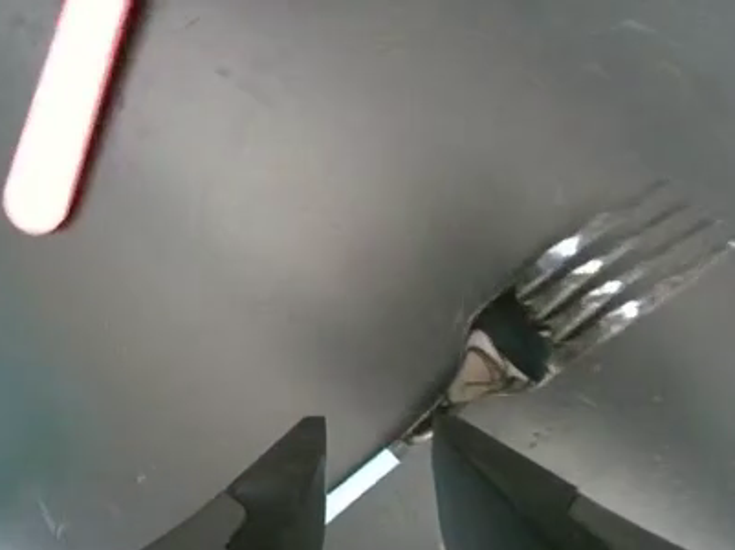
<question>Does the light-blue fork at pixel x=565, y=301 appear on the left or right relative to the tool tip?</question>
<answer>right</answer>
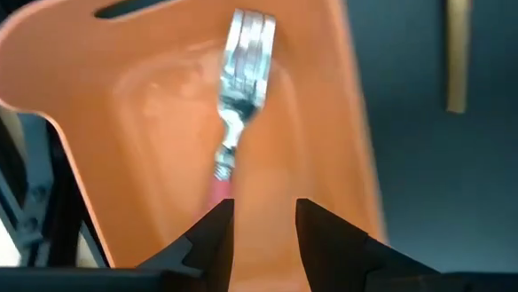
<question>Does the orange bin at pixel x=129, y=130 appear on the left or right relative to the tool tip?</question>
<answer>left</answer>
